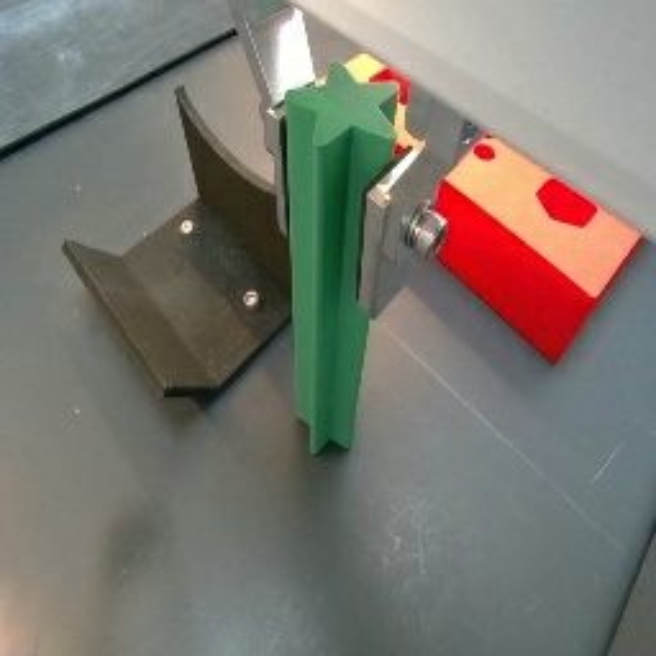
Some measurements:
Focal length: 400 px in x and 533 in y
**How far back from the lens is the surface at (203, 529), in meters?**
About 0.208 m

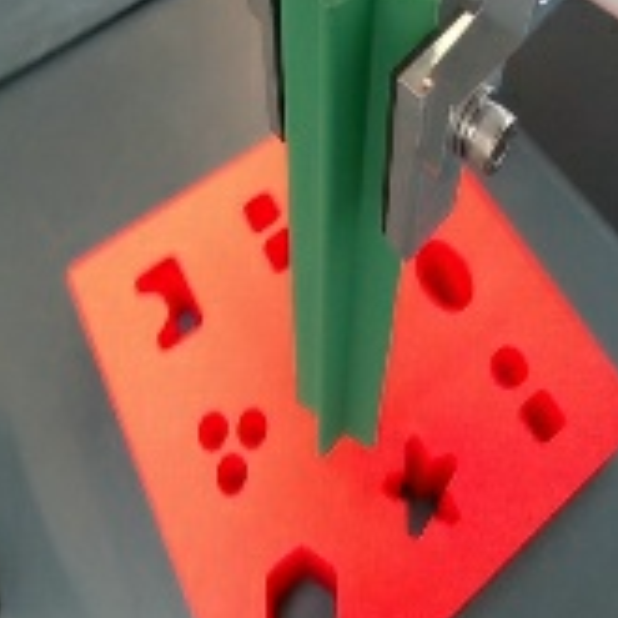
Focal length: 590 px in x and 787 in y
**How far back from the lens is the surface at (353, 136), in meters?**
About 0.135 m

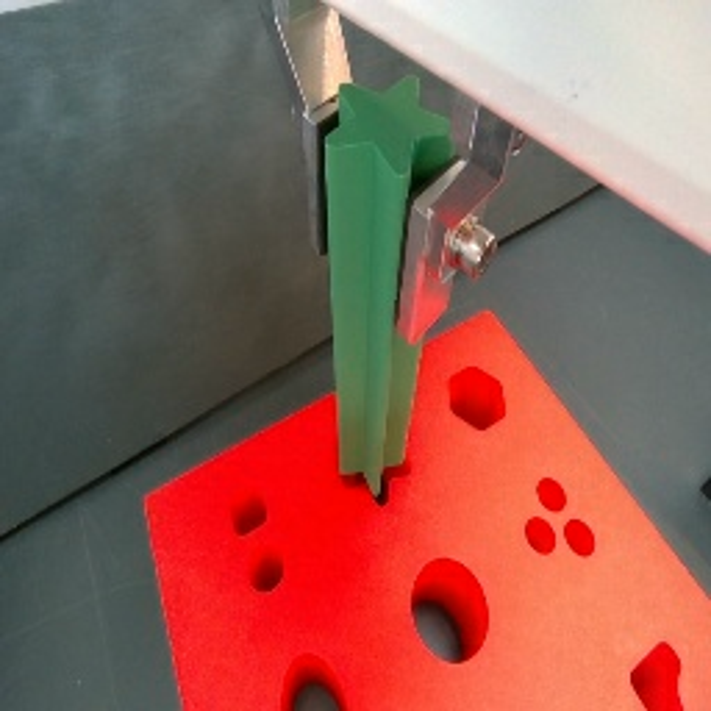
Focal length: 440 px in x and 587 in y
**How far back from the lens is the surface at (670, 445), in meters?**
About 0.306 m

